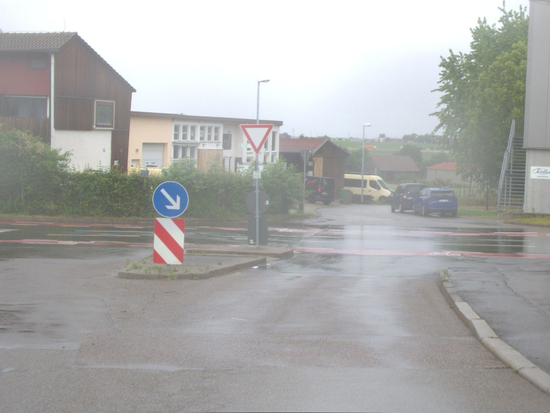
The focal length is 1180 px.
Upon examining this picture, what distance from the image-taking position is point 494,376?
384 inches

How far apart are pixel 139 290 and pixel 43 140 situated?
33.0 metres

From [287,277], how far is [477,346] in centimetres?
800

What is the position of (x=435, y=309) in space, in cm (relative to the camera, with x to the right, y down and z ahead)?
(200, 128, 1469)

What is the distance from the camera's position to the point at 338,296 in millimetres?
15944

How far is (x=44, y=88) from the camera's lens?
57740mm

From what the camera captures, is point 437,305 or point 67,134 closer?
point 437,305

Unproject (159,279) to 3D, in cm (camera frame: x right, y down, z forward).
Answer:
(-188, 117, 1916)

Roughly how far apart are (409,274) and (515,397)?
12.6 meters

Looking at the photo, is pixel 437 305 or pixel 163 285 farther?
pixel 163 285

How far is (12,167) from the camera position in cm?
4818

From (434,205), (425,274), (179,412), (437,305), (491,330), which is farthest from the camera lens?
(434,205)

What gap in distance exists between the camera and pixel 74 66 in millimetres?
56528

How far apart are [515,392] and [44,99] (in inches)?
2026

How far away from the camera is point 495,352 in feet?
36.5

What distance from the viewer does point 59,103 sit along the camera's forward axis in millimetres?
57743

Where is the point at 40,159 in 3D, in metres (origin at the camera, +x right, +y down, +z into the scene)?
(-9.55, -1.89, 47.95)

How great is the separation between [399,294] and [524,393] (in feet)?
26.2

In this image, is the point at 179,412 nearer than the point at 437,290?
Yes

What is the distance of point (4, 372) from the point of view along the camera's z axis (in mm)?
9458

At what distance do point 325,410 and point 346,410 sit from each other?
19 cm

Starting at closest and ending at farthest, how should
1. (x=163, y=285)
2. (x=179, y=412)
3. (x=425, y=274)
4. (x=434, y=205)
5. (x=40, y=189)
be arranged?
(x=179, y=412), (x=163, y=285), (x=425, y=274), (x=40, y=189), (x=434, y=205)

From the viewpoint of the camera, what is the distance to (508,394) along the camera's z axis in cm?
882
